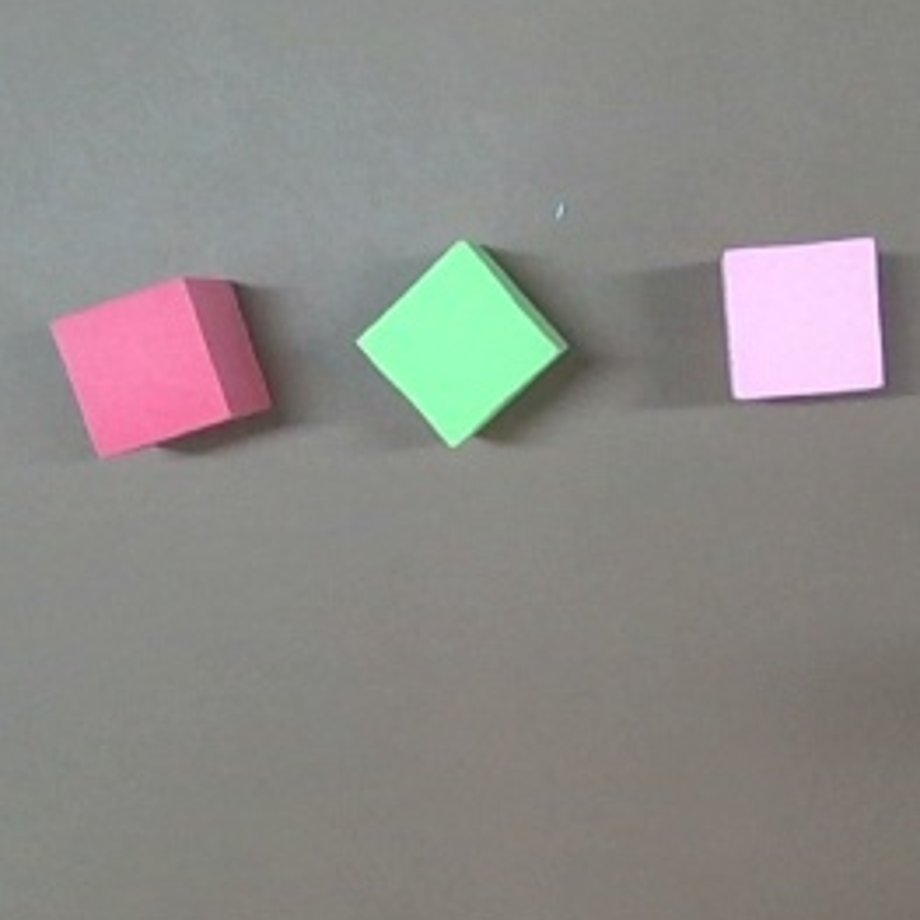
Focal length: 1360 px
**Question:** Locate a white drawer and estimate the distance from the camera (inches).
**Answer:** not in frame

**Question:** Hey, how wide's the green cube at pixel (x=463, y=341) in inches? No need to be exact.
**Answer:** approximately 3 in

